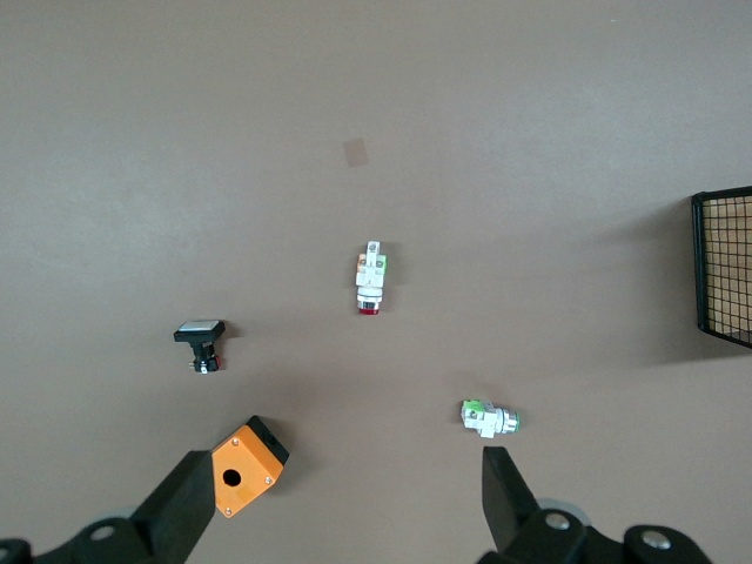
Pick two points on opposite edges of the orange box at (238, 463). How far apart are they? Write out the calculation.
Physical size ≈ 7.3 cm
Endpoints: (221, 443), (263, 492)
Size in the image = √((263 - 221)² + (492 - 443)²) = 65 px
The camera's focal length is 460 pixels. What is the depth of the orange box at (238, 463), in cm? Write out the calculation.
Depth = focal length × physical size / size in the image = 460 × 7.3 / 65 = 51.7 cm
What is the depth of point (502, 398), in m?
0.547
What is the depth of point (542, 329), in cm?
53.3
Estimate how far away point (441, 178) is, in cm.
51.8
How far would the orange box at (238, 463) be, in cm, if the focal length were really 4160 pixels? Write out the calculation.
Depth = focal length × physical size / size in the image = 4160 × 7.3 / 65 = 467.2 cm
